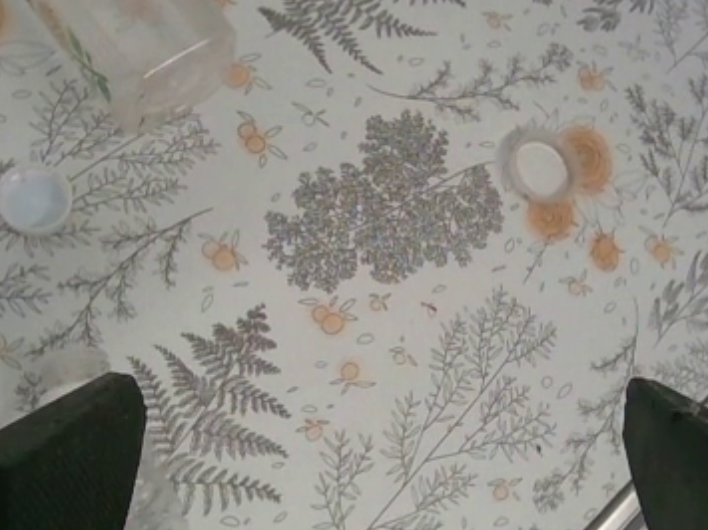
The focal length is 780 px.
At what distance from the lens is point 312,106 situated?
40.3 centimetres

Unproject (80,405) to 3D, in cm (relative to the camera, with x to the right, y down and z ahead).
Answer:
(-4.4, 2.3, 12.7)

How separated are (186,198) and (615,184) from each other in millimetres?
242

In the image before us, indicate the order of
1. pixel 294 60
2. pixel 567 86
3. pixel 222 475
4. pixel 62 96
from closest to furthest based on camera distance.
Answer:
pixel 222 475 → pixel 62 96 → pixel 294 60 → pixel 567 86

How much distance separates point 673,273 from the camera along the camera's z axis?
44.4 cm

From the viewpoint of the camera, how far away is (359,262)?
0.390 metres

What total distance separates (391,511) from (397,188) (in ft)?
0.529

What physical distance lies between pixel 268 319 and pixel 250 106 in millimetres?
108

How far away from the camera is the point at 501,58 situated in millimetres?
446

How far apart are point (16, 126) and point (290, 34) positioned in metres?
0.142

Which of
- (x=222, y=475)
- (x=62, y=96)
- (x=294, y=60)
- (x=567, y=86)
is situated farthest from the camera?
(x=567, y=86)

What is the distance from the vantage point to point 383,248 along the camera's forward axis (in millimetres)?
396

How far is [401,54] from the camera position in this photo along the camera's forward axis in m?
0.427

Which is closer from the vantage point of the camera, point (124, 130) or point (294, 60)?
point (124, 130)

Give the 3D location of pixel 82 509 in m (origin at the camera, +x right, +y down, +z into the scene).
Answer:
(-0.042, 0.038, 0.121)

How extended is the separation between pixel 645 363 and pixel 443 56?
20.3 cm

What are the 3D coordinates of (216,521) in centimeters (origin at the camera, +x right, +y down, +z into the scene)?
(-6.0, 11.2, 34.0)

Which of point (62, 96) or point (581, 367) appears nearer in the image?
point (62, 96)

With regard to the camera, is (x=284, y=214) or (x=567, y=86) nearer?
(x=284, y=214)

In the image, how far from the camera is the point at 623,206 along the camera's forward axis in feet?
1.462

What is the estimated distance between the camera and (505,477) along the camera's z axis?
1.258ft

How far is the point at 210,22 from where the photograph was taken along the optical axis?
336mm

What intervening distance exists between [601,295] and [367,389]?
14.6 cm
